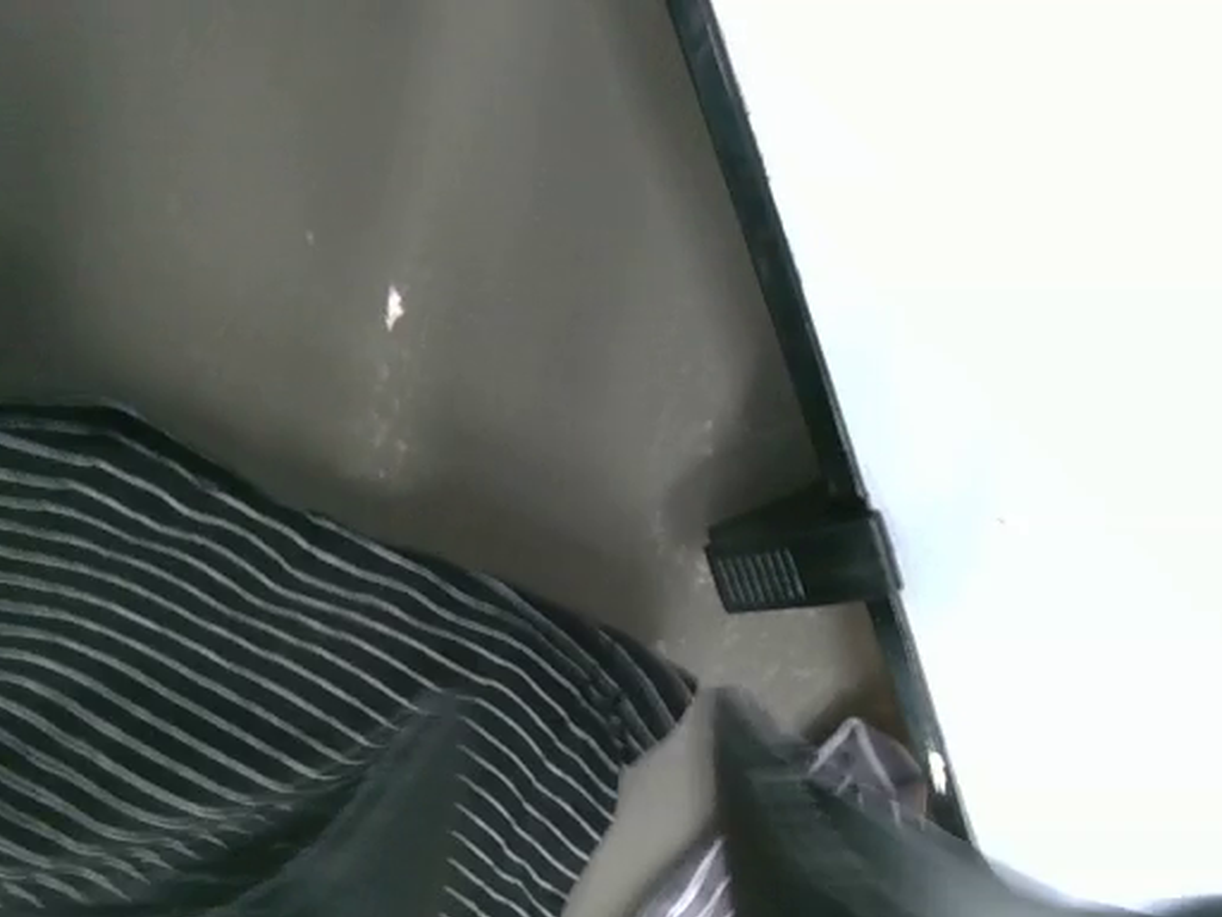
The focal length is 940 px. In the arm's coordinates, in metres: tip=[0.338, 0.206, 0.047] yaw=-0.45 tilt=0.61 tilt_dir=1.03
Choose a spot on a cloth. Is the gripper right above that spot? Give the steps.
Cloth: at (134, 674)
Going straight down, the gripper lands at: (575, 645)
Offset right in the image ≈ -0.082 m
Offset up in the image ≈ -0.004 m
Image right, in the arm's axes = (cos(yaw), sin(yaw)) = (cos(-0.45), sin(-0.45)) = (0.900, -0.435)
Image up, in the arm's axes = (-sin(yaw), cos(yaw)) = (0.435, 0.900)
Move = offset right · image right + offset up · image up = -0.082 · (0.900, -0.435) + (-0.004) · (0.435, 0.900) = (-0.076, 0.032) m
New position = tip + move = (0.338, 0.206) + (-0.076, 0.032) = (0.262, 0.238) m
Length of the move = √((-0.076)² + 0.032²) = 0.082 m
Lined up (within 0.02 m)? 0.082 ≥ 0.02, so no
